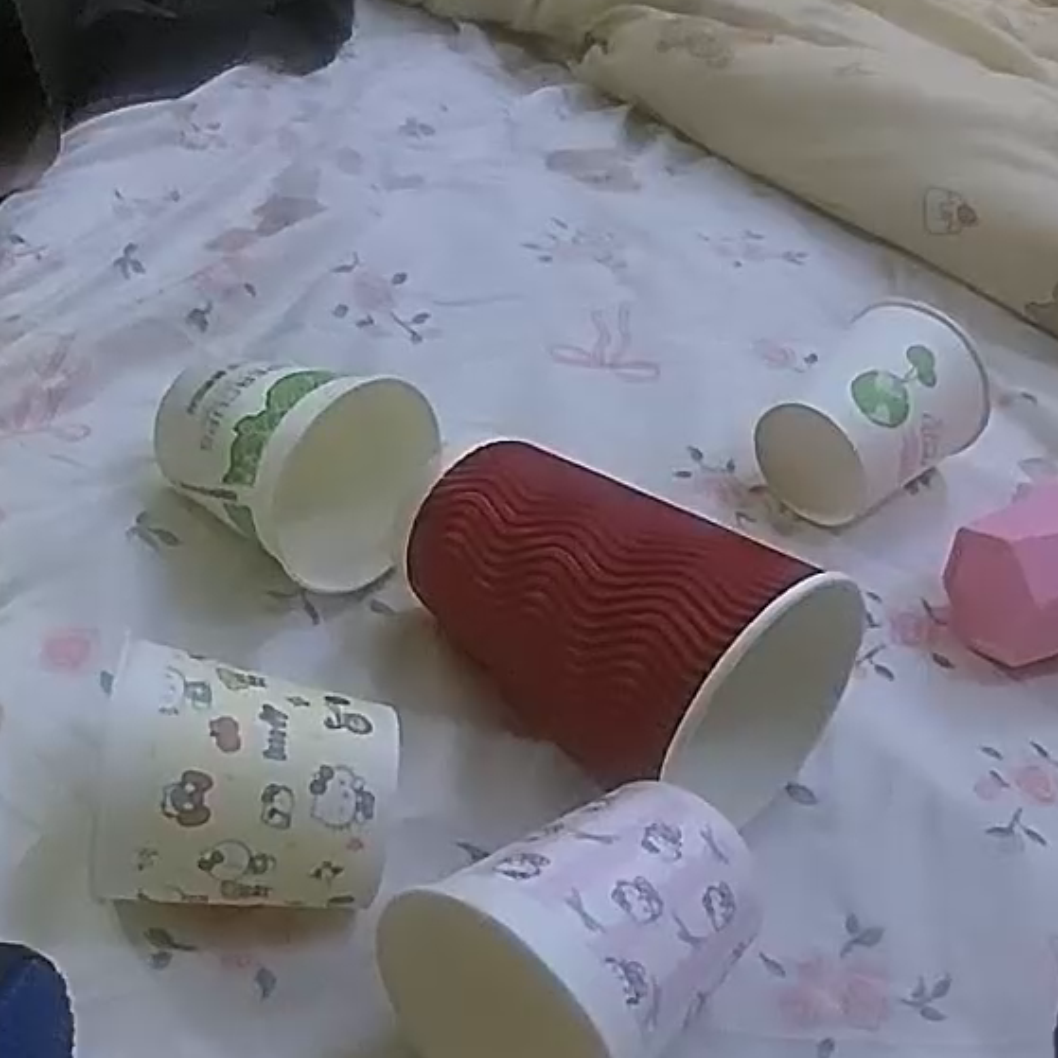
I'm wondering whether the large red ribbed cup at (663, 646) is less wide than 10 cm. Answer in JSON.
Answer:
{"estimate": true}
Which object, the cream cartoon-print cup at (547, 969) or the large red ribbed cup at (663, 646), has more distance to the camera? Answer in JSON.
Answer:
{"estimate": "large red ribbed cup"}
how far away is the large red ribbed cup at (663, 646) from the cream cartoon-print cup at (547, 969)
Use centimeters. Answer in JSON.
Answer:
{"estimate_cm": 9.5}
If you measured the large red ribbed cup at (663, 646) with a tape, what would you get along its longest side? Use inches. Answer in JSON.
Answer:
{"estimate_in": 5.3}
